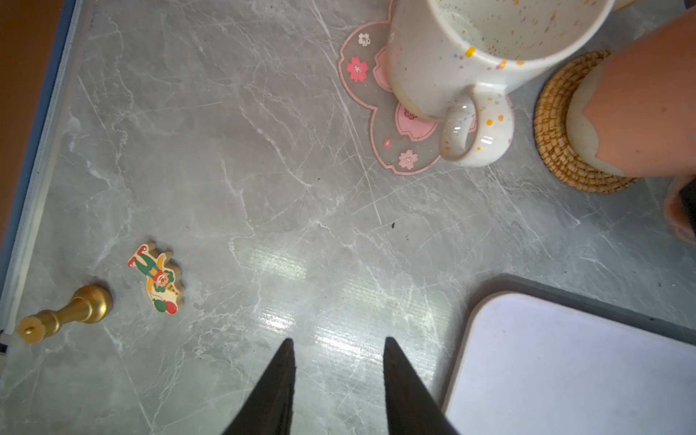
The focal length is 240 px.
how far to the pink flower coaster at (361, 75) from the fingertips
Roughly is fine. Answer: ~19 centimetres.
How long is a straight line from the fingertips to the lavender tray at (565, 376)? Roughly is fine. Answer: ~24 centimetres.
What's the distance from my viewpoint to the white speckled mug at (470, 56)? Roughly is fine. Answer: ~11 centimetres.
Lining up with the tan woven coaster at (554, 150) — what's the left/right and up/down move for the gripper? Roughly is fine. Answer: Right by 18 centimetres; up by 4 centimetres.
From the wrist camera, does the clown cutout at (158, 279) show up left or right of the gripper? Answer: Left.
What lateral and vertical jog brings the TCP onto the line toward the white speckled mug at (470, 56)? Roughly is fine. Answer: Right by 6 centimetres; up by 10 centimetres.
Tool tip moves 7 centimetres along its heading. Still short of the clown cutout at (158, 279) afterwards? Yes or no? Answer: Yes.
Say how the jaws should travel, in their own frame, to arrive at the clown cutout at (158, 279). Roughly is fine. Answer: Left by 15 centimetres; down by 5 centimetres; forward by 9 centimetres.
